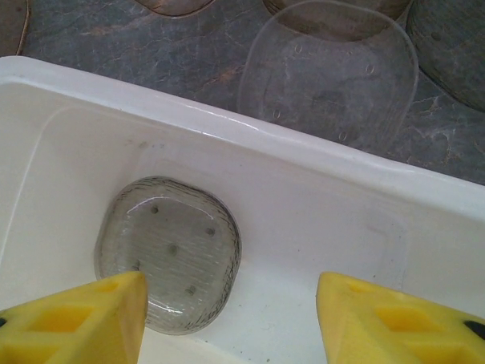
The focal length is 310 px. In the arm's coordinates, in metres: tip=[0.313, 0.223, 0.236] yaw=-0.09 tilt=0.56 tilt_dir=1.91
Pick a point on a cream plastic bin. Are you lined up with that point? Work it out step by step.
Cream plastic bin: pixel (63, 135)
Going straight down, the gripper lands at: (288, 215)
Gap right in the picture ≈ -0.155 m
Gap up in the picture ≈ 0.065 m
Picture right, in the arm's axes = (cos(yaw), sin(yaw)) = (cos(-0.09), sin(-0.09)) = (0.996, -0.090)
Picture up, in the arm's axes = (-sin(yaw), cos(yaw)) = (0.090, 0.996)
Move = gap right × picture right + gap up × picture up = -0.155 × (0.996, -0.090) + 0.065 × (0.090, 0.996) = (-0.149, 0.079) m
New position = tip + move = (0.313, 0.223) + (-0.149, 0.079) = (0.164, 0.302) m
Distance to move = √((-0.149)² + 0.079²) = 0.169 m
Lined up (within 0.02 m)? 0.169 ≥ 0.02, so no
